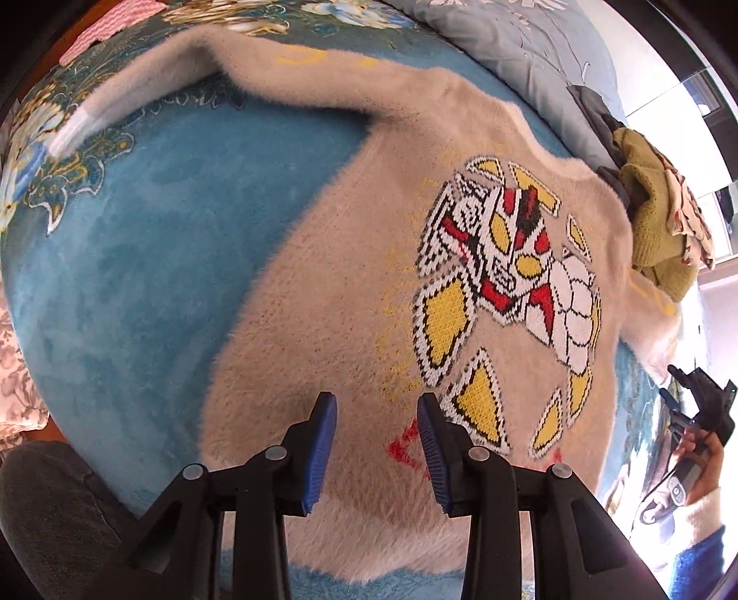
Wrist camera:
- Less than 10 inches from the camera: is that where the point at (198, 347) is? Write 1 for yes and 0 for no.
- 1
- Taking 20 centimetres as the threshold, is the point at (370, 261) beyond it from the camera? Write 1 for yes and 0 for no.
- 0
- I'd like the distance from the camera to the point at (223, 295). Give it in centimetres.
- Approx. 14.0 centimetres
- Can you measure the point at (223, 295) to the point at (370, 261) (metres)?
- Approx. 0.085 metres
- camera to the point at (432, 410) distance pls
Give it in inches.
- Approx. 4.2 inches
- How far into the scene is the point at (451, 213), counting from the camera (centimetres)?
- Approx. 18.0 centimetres
